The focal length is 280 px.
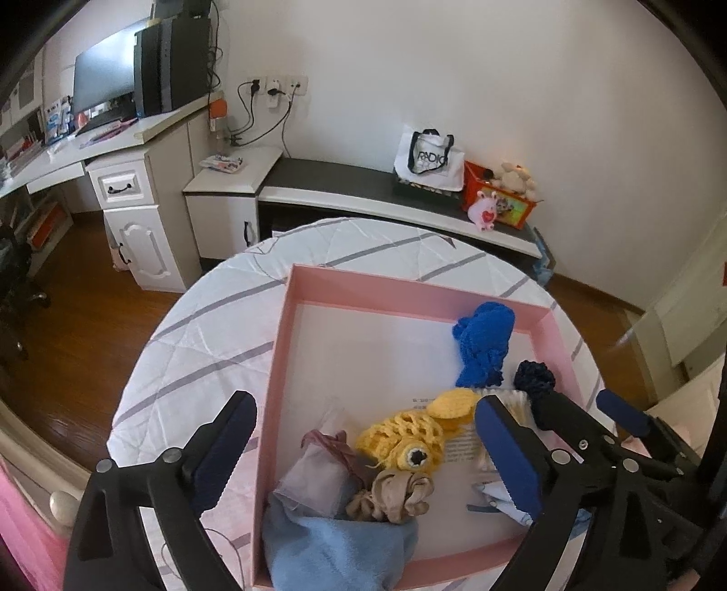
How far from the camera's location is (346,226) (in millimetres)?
449

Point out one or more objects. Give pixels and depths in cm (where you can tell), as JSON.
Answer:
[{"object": "light blue cloth", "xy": [336, 553]}, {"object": "navy scrunchie", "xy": [535, 378], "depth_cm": 29.1}]

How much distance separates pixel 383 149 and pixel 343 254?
0.941 meters

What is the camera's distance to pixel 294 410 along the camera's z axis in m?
0.254

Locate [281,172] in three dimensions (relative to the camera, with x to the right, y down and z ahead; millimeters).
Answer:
(-371, -635, 1085)

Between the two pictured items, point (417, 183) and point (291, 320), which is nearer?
point (291, 320)

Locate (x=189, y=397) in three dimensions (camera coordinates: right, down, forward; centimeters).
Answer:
(-17.6, 7.8, 23.5)

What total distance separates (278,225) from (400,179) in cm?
53.8

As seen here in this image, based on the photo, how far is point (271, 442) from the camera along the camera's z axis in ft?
0.719

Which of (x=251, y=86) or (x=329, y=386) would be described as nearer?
(x=329, y=386)

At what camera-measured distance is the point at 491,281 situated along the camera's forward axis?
46.5cm

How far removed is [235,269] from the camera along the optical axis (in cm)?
34.5

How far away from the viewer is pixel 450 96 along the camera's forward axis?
0.851 metres

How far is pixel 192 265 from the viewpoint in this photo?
1.098 m

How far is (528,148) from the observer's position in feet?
3.218

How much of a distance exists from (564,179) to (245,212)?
1.491m

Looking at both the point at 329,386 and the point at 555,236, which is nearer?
the point at 329,386

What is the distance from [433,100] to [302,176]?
2.119ft
